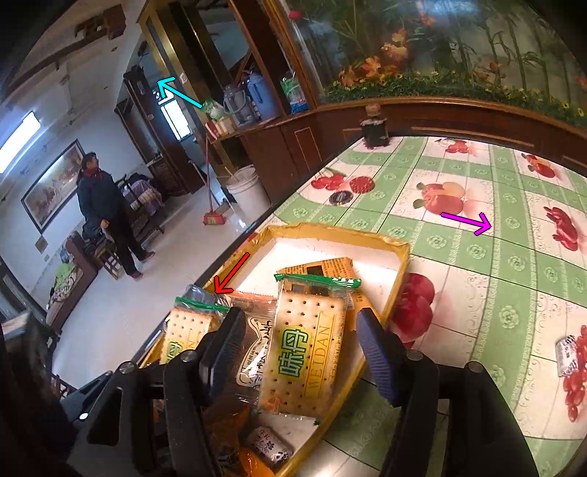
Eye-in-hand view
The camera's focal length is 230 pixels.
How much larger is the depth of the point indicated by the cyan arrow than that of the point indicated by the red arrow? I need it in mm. 2827
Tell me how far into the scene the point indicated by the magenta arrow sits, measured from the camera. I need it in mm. 197
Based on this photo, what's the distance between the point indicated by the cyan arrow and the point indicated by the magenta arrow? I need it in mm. 5620
